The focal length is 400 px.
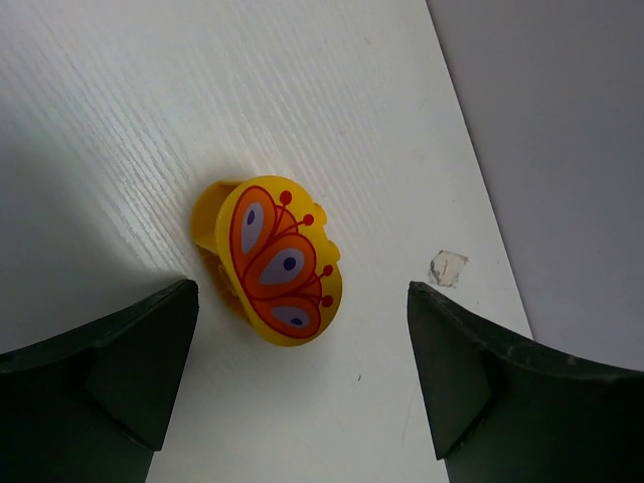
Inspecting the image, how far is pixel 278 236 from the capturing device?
0.13 m

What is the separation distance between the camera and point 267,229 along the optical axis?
0.422ft

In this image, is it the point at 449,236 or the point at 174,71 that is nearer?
the point at 174,71

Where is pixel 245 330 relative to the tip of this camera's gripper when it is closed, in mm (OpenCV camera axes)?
(-24, 19, 16)

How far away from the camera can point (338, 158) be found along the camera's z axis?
0.18 meters

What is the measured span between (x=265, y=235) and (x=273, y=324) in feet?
0.10

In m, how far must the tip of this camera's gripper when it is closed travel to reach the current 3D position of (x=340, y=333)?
0.05

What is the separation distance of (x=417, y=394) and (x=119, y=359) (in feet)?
0.60

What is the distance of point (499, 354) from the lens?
0.256 ft

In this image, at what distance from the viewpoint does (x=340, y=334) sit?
0.631 feet

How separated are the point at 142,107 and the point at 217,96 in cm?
2.7

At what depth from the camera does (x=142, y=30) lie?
0.430ft

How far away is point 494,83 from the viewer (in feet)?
0.66

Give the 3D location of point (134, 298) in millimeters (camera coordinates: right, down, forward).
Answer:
(-65, 19, 141)

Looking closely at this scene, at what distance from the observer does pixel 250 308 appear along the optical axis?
0.13 metres

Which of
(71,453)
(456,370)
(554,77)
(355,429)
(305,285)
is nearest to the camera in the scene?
(71,453)

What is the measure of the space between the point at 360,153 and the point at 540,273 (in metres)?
0.16

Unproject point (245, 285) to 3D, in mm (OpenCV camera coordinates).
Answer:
(-23, 13, 129)

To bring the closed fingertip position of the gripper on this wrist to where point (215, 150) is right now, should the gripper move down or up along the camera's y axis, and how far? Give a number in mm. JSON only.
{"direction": "up", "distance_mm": 53}

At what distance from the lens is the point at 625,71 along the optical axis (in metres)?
0.16

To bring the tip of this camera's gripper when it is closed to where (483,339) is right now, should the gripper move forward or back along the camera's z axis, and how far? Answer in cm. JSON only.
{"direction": "back", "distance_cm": 6.1}

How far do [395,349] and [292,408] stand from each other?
0.214ft

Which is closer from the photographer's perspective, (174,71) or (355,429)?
(174,71)

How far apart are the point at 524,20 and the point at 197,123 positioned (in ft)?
0.49

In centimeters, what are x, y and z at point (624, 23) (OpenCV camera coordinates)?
(11.8, -8.5, 15.0)

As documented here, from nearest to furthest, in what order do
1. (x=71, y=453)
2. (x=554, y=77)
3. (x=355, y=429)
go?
(x=71, y=453), (x=554, y=77), (x=355, y=429)

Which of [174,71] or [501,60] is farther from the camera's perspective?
[501,60]
